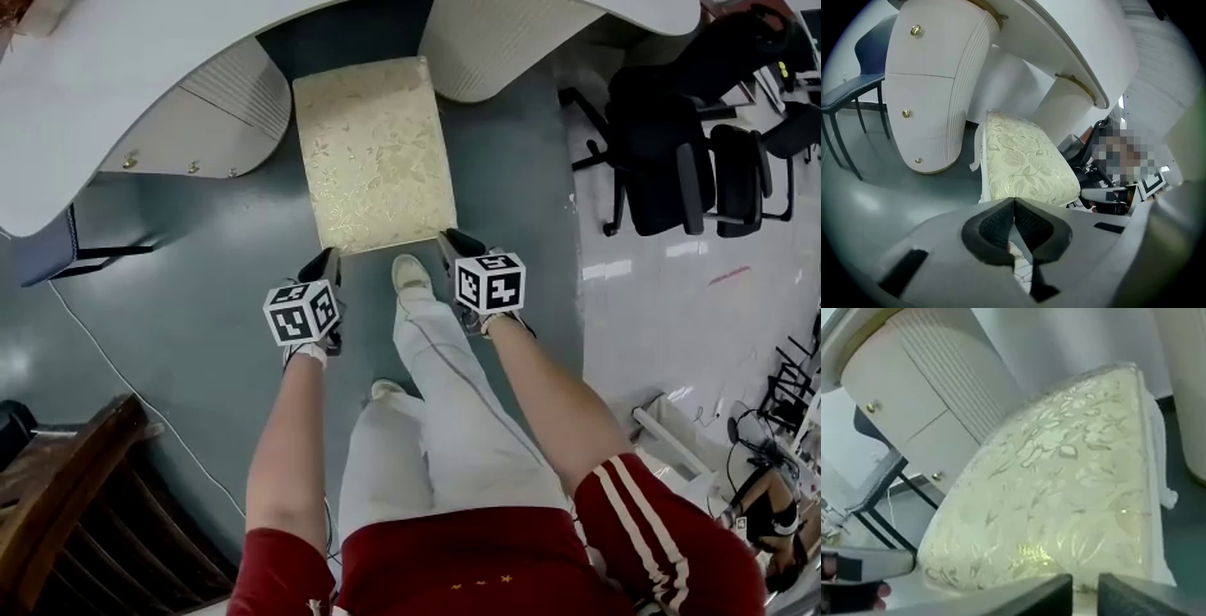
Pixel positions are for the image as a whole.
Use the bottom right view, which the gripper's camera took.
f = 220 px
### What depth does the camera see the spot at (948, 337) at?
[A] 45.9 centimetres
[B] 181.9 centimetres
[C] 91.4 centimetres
[A] 45.9 centimetres

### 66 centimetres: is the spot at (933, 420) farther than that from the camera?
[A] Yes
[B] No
[B] No

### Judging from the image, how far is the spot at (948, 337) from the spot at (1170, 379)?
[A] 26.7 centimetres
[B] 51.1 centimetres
[B] 51.1 centimetres

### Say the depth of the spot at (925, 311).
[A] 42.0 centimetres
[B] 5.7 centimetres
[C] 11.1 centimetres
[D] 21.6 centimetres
[A] 42.0 centimetres

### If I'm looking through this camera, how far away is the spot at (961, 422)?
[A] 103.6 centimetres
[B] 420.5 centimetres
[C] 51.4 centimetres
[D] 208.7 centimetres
[C] 51.4 centimetres

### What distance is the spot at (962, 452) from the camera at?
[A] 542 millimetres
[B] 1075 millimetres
[A] 542 millimetres

